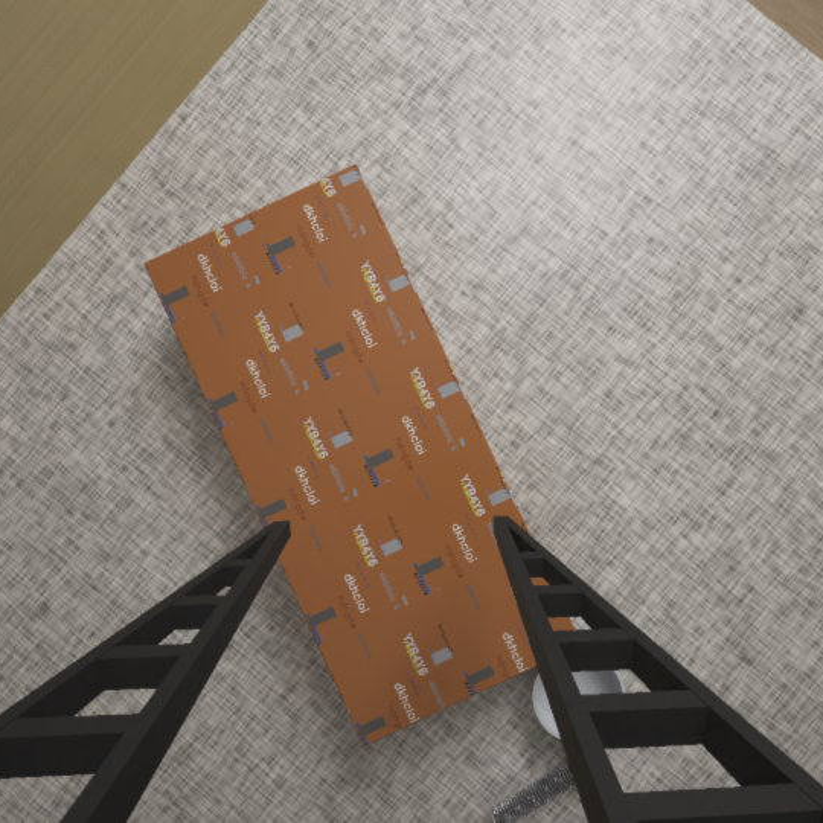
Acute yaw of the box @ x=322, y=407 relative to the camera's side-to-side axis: 65 degrees
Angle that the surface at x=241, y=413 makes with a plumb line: 90 degrees
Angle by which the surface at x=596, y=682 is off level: 0 degrees
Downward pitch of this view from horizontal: 85 degrees
